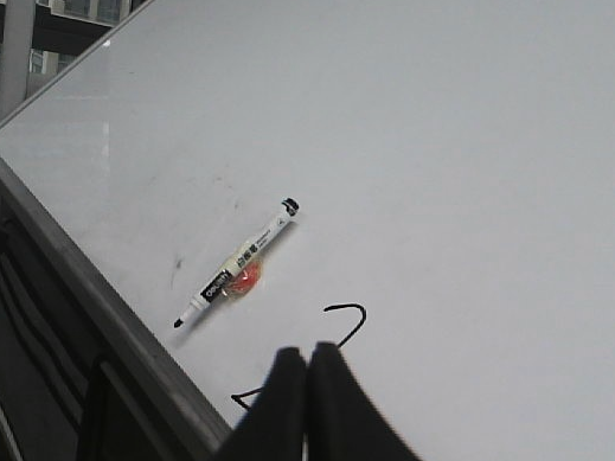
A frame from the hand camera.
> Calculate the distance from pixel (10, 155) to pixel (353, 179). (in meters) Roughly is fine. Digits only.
0.55
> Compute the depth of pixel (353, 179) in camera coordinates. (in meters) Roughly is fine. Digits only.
0.49
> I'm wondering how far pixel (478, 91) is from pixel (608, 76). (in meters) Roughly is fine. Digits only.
0.10
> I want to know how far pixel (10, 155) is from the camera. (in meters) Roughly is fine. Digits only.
0.80
